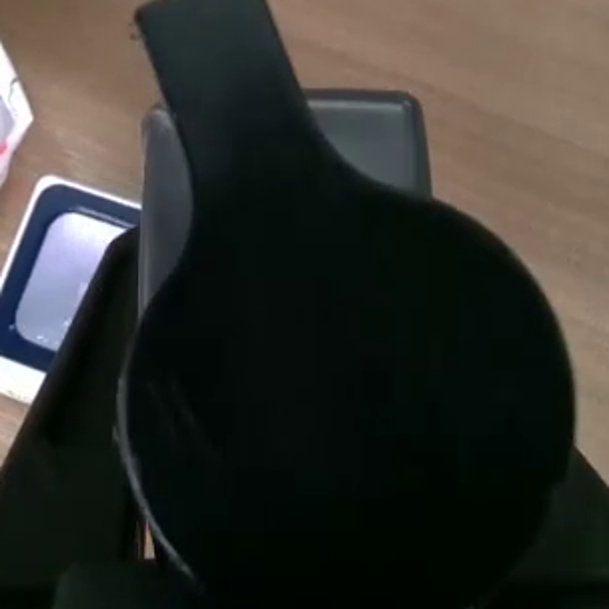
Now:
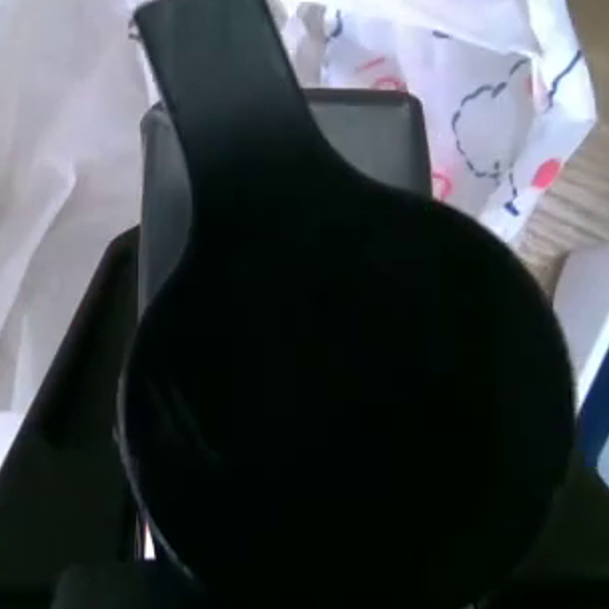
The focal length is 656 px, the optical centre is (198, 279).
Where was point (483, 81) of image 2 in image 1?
out of view
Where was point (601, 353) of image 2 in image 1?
[16, 246]
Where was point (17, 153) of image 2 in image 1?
out of view
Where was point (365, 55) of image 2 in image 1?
out of view
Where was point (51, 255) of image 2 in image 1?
out of view
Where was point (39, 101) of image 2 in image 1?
out of view
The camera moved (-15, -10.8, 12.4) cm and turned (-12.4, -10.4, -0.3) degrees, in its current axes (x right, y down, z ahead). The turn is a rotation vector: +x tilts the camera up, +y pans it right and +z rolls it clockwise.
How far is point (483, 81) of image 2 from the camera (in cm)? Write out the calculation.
In image 1: out of view, so can't triangulate
Estimated depth ≈ 22.3 cm
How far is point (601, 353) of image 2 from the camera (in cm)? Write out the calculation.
In image 1: (16, 246)
Lens distortion: small
Corrected for the turn = (16, 246) rotated by (12.4, 10.4, 0.3) degrees = (136, 102)
Parallax in x = 136 - 601 = -465 px
Pixels from centre = 136 - 198 = -62 px
Depth = (focal length * move right - pixels from centre * move ahead) / parallax = (656 * (-15) - (-62) * 12.4) / (-465) = (-9840 - (-768.8)) / (-465) = -9071.2 / (-465) = 19.5 cm
